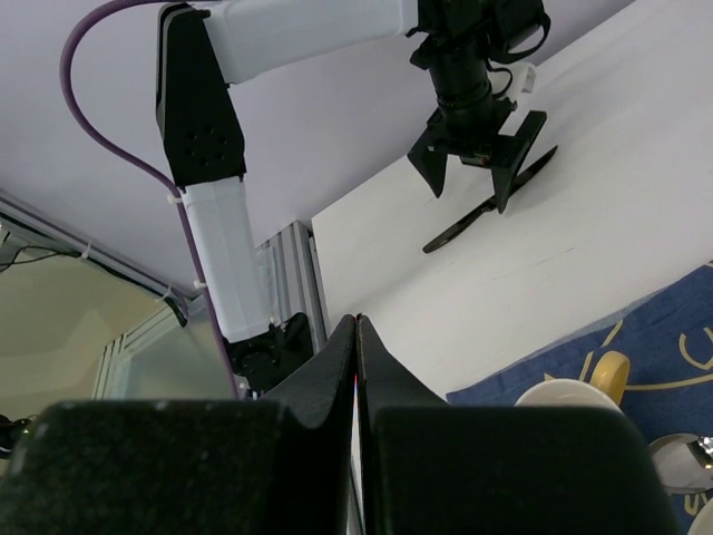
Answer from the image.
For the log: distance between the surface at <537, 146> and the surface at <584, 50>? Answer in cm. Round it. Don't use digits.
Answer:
eighteen centimetres
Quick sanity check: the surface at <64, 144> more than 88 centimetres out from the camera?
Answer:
no
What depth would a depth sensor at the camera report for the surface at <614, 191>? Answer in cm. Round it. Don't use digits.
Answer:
forty-nine centimetres
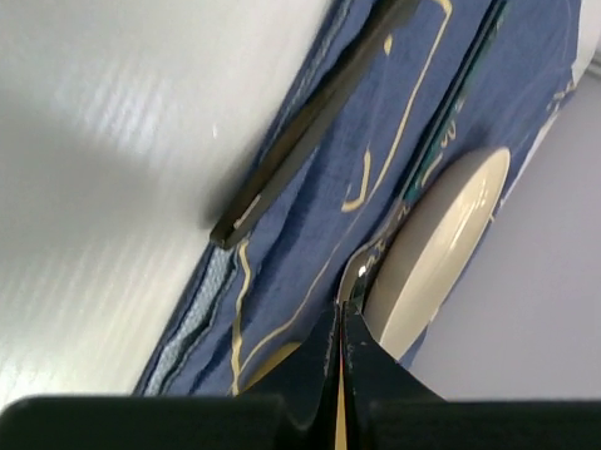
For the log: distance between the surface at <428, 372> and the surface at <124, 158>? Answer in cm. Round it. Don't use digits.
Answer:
eighty-nine centimetres
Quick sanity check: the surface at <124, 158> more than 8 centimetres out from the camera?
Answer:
yes
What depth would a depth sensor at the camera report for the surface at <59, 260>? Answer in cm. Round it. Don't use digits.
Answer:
twelve centimetres
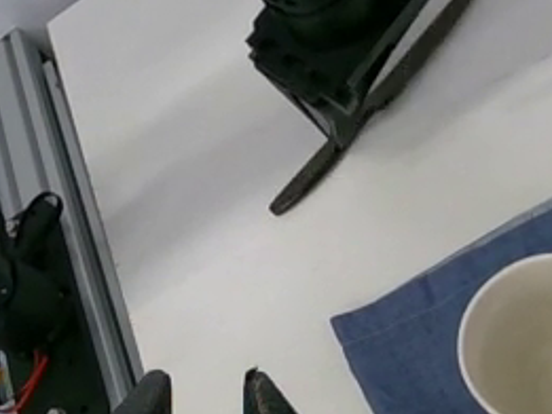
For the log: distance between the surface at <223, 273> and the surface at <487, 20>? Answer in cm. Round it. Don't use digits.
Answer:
twenty-four centimetres
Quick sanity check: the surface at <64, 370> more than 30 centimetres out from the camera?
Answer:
yes
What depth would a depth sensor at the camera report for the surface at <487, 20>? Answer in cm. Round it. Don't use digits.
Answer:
fifty-seven centimetres
